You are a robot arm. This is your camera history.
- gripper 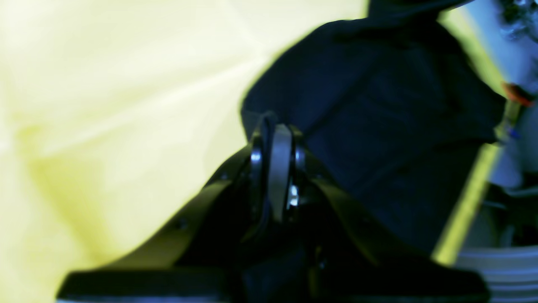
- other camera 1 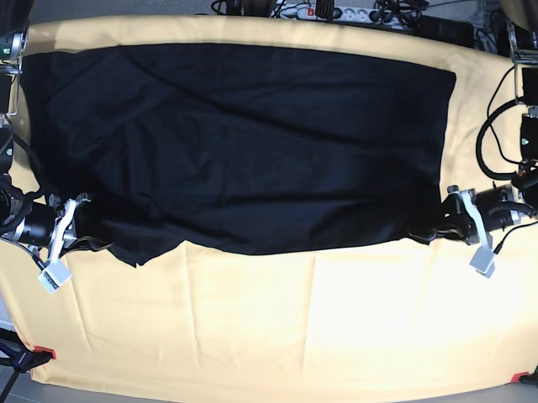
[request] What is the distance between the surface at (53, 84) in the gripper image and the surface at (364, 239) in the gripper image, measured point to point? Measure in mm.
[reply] Around 235 millimetres, point to point.
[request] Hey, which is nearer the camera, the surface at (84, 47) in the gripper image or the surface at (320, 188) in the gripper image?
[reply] The surface at (320, 188) in the gripper image is closest.
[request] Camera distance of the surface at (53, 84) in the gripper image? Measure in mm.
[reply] Somewhere near 172 millimetres.
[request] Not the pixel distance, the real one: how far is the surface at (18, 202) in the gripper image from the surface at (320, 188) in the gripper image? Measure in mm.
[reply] Looks like 197 millimetres.
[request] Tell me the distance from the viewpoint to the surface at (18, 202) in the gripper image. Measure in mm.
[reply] Maybe 147 millimetres.
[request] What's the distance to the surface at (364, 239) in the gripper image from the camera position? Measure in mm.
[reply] Close to 60 millimetres.
